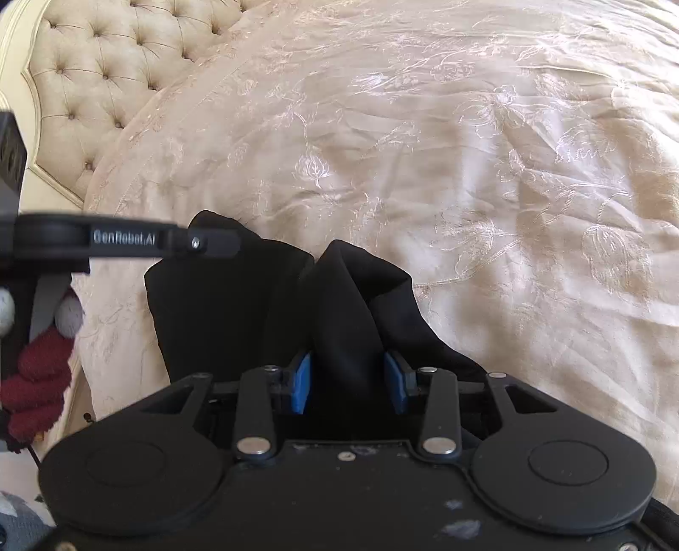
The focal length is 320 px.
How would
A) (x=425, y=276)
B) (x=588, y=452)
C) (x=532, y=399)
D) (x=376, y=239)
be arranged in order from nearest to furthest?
(x=588, y=452) → (x=532, y=399) → (x=425, y=276) → (x=376, y=239)

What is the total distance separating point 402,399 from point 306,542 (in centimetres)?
5.9

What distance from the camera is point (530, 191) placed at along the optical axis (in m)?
0.20

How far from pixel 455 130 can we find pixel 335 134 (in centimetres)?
13.5

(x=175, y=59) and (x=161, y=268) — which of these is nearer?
(x=161, y=268)

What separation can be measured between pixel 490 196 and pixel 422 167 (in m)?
0.06

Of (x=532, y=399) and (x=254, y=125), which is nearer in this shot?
(x=532, y=399)

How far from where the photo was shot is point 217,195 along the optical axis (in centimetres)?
39.7

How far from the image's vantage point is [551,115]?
0.679 ft

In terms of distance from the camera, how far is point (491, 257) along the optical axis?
0.19m

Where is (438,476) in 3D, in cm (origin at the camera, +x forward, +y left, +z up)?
(4.8, -1.6, -3.6)

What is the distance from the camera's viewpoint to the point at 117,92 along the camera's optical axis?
66.2cm

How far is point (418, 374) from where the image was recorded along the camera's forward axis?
0.310ft

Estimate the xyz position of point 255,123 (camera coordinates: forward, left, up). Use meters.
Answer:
(0.439, 0.147, 0.244)

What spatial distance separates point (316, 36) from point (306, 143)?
0.46 meters

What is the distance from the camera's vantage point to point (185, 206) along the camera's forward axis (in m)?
0.44

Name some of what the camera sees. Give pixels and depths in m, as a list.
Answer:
- bedspread [487, 169]: 0.217 m
- black pants [339, 305]: 0.148 m

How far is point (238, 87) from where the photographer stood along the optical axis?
0.56m
